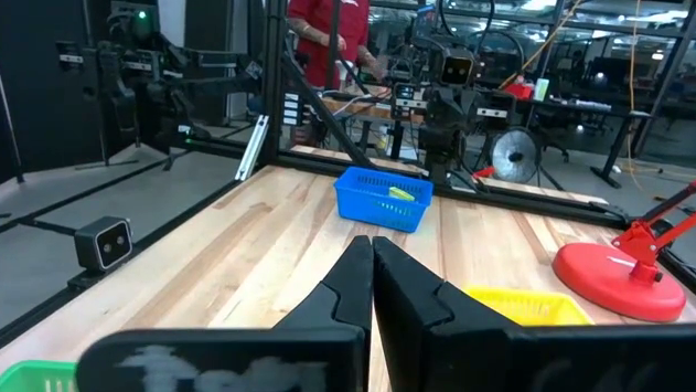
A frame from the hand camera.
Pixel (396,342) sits 0.08 m from the camera.
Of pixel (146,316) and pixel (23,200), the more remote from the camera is pixel (23,200).
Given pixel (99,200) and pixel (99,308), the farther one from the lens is pixel (99,200).
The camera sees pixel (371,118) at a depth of 1.75 m.
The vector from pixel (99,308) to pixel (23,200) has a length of 2.48 m.
